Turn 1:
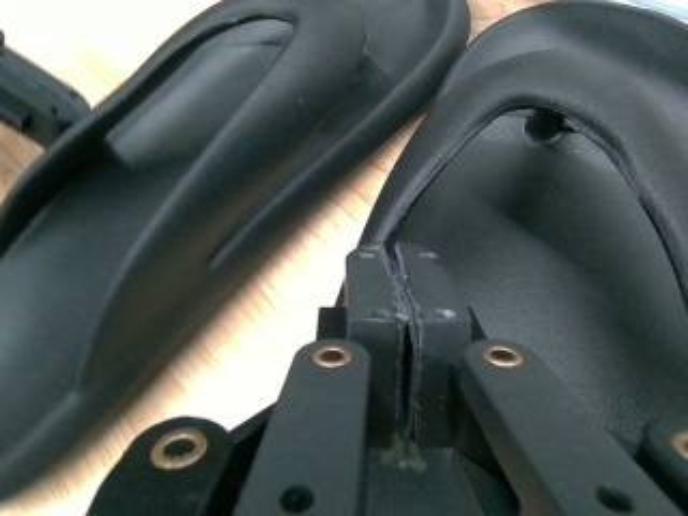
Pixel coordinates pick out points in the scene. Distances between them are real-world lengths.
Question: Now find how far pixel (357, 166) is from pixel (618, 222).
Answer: I get 0.096 metres.

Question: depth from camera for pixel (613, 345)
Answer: Pixel (613, 345) sits about 0.120 metres away.

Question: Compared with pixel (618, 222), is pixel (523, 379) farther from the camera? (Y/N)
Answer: N

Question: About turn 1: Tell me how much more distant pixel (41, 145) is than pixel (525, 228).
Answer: It's 0.044 metres farther away.

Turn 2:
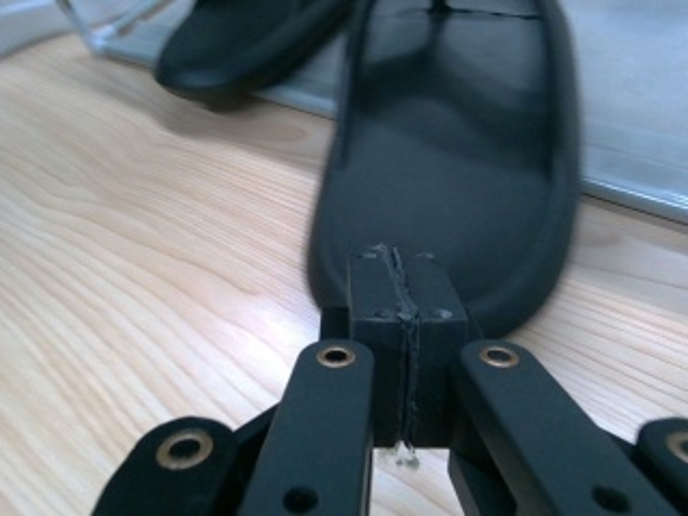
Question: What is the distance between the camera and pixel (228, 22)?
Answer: 0.289 metres from the camera.

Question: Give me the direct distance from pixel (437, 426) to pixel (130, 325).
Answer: 0.174 metres or so.

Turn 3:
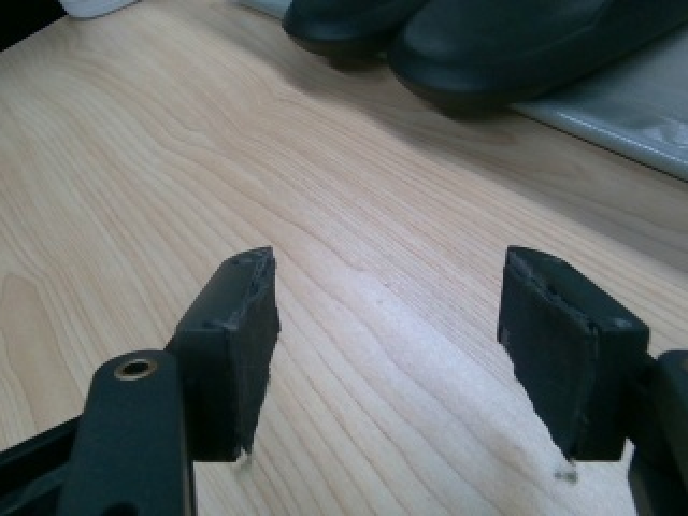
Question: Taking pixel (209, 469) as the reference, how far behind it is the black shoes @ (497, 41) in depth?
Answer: 0.040 metres.

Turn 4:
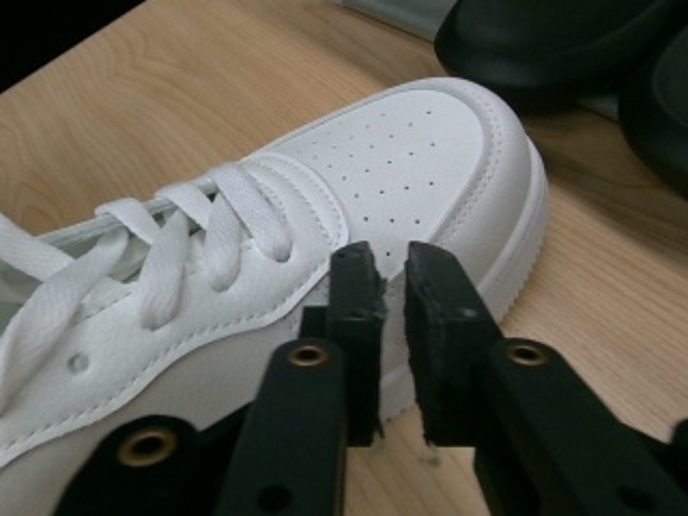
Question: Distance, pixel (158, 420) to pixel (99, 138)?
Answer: I get 0.294 metres.

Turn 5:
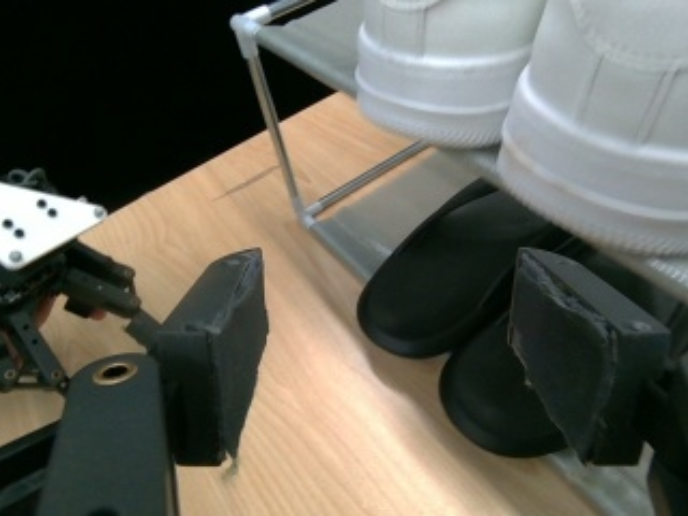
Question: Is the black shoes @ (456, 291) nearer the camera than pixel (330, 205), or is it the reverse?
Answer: The black shoes @ (456, 291), I think.

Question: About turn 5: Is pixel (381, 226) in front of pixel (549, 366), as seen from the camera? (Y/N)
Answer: N

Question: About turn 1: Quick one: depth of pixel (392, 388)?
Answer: That's 0.079 metres.

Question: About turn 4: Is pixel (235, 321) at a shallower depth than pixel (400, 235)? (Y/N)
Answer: Y

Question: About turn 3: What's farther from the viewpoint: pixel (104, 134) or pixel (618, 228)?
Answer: Pixel (104, 134) is the farther one.

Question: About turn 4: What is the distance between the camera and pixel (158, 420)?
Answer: Looks like 0.060 metres.

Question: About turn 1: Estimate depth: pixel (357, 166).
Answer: Depth: 0.190 metres.

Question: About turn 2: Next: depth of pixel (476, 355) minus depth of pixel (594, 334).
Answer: Close to -0.092 metres.

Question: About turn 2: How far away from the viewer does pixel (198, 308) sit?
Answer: Approximately 0.209 metres.

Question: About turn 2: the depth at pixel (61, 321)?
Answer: 0.222 metres, roughly.

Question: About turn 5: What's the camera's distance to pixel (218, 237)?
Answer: Somewhere near 0.476 metres.

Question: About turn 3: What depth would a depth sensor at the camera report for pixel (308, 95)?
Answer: About 0.278 metres from the camera.

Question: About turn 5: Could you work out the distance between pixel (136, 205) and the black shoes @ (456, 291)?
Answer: My estimate is 0.376 metres.

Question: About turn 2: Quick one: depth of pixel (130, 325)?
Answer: Maybe 0.212 metres.

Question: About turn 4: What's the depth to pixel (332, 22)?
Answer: Close to 0.300 metres.

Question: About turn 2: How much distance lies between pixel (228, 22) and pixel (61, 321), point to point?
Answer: Around 0.198 metres, point to point.

